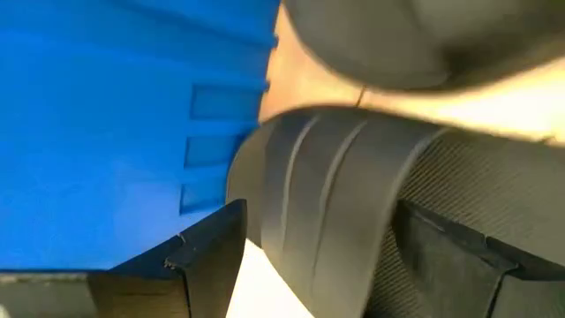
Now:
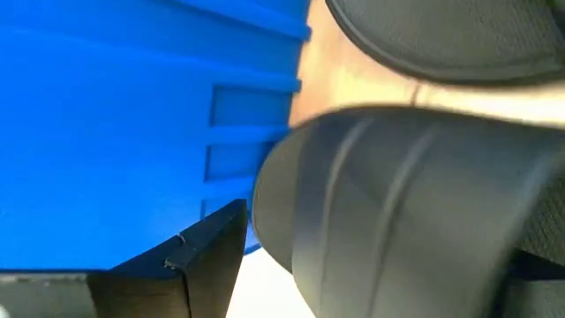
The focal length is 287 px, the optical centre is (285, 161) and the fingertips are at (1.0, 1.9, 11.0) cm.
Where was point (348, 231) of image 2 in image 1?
[303, 201]
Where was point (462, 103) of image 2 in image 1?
[395, 104]
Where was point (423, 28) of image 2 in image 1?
[364, 44]
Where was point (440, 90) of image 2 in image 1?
[380, 93]
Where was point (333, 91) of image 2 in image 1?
[295, 91]
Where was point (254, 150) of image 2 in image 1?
[227, 142]
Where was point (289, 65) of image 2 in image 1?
[258, 68]
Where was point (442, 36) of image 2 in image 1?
[378, 51]
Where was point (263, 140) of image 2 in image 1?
[235, 133]
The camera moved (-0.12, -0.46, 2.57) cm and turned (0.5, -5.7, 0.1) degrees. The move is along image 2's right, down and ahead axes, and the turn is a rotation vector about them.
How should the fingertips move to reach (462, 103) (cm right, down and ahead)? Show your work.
Match in image 1: (395, 104)
Lens distortion: small
Without the rotation = (395, 104) rotated by (-0.5, 5.7, -0.1) degrees = (429, 104)
Disparity in x = 429 - 462 = -33 px
Pixels from centre = 429 - 285 = 144 px
Depth = (focal length * move right - pixels from centre * move ahead) / disparity = (287 * (-0.12) - 144 * 2.57) / (-33) = (-34.44 - 370.08) / (-33) = -404.52 / (-33) = 12.3 cm
Right of the camera = (x - centre x) * depth / focal length = (462 - 285) * 12.3 / 287 = 7.6 cm
Down from the camera = (y - centre y) * depth / focal length = (103 - 161) * 12.3 / 287 = -2.5 cm
From the fingertips = (right, down, depth) - fingertips = (7.6, -2.5, 12.3) - (1.0, 1.9, 11.0) = (6.6, -4.4, 1.3) cm
Would the fingertips close on that exact spot? no
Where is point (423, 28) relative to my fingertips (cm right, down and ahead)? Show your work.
Match in image 1: (364, 44)
Lens distortion: small
Without the rotation = (364, 44) rotated by (-0.5, 5.7, -0.1) degrees = (395, 43)
Disparity in x = 395 - 423 = -28 px
Pixels from centre = 395 - 285 = 110 px
Depth = (focal length * move right - pixels from centre * move ahead) / disparity = (287 * (-0.12) - 110 * 2.57) / (-28) = (-34.44 - 282.7) / (-28) = -317.14 / (-28) = 11.3 cm
Right of the camera = (x - centre x) * depth / focal length = (423 - 285) * 11.3 / 287 = 5.4 cm
Down from the camera = (y - centre y) * depth / focal length = (28 - 161) * 11.3 / 287 = -5.2 cm
From the fingertips = (right, down, depth) - fingertips = (5.4, -5.2, 11.3) - (1.0, 1.9, 11.0) = (4.4, -7.1, 0.3) cm
Would the fingertips close on that exact spot? no
